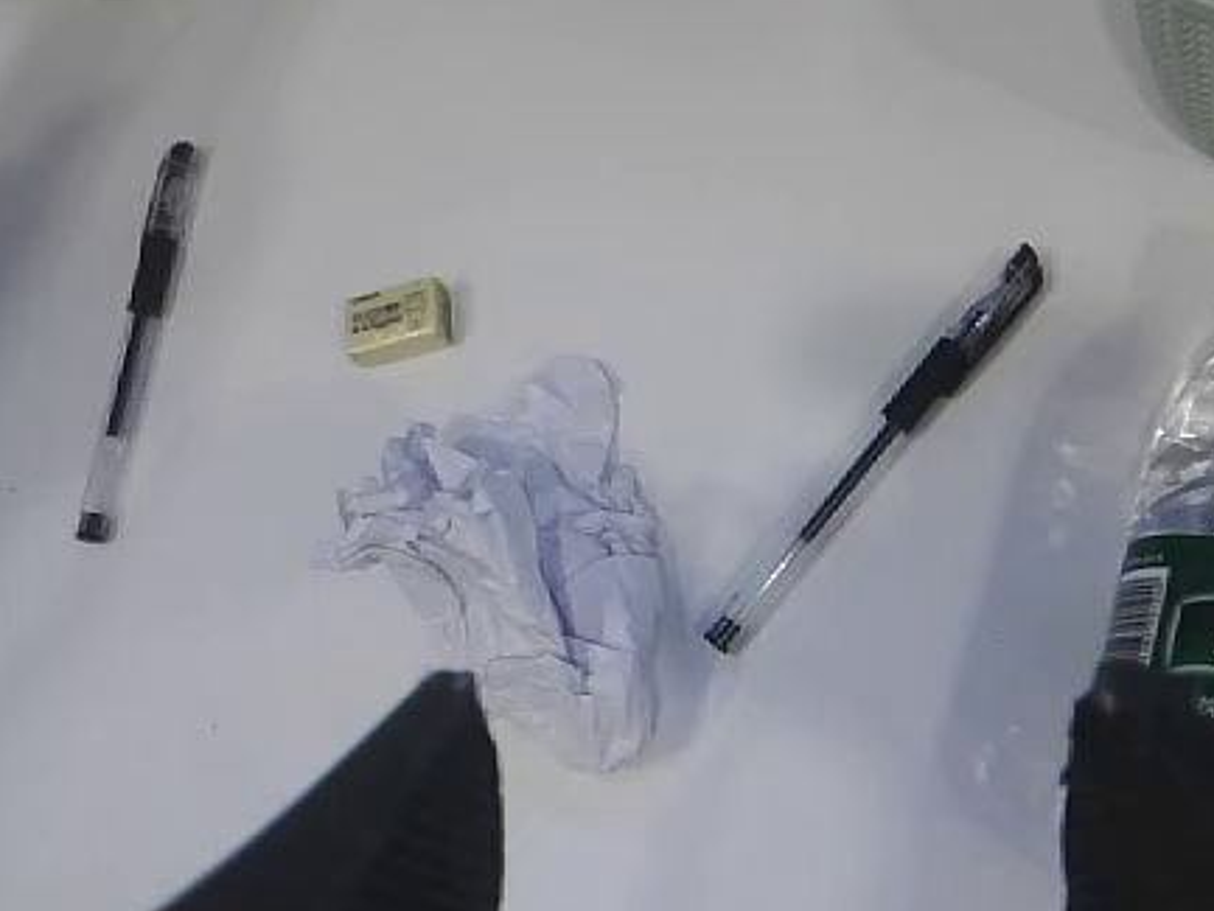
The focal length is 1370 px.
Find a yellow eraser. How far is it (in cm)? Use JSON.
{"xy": [396, 323], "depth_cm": 45.0}
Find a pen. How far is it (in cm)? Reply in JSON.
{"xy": [988, 318], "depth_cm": 40.3}
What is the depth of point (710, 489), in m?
0.413
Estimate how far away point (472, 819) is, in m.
0.108
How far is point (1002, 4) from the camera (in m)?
0.454
